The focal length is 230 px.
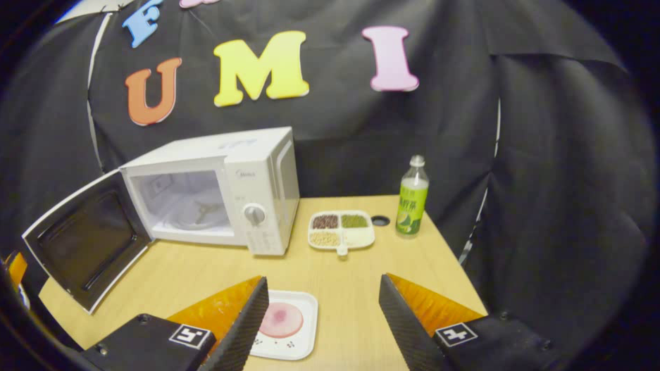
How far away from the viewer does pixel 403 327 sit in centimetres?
8.8

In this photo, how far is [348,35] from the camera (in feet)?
2.065

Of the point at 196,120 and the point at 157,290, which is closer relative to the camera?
the point at 157,290

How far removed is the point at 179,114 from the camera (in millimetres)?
699

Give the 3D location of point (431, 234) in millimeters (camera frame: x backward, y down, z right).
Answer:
(-533, 142, 263)

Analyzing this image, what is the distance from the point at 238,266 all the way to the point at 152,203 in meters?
0.366

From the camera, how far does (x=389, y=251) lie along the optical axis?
48.5 centimetres

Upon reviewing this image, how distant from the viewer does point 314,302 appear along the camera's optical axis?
13.52 inches

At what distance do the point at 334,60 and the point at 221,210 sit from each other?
0.656 metres

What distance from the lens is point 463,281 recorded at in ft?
1.190

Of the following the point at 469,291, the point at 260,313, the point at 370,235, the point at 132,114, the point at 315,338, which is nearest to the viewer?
the point at 260,313

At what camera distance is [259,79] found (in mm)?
688

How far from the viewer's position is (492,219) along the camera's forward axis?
763 mm

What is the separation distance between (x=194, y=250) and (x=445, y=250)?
0.621 metres

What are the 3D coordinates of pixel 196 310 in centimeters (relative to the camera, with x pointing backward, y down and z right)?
(-8.3, 7.1, -6.6)

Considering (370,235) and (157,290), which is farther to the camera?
(370,235)

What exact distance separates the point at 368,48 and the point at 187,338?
0.861 meters

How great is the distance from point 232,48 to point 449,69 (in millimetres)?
799

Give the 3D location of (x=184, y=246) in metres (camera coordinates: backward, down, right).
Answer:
(-0.497, 0.186, -0.388)

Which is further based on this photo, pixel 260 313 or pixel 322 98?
pixel 322 98

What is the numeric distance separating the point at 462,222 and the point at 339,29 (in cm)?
101.6

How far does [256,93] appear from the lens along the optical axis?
0.706m

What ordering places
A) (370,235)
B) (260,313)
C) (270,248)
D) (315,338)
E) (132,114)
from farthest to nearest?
(132,114)
(370,235)
(270,248)
(315,338)
(260,313)
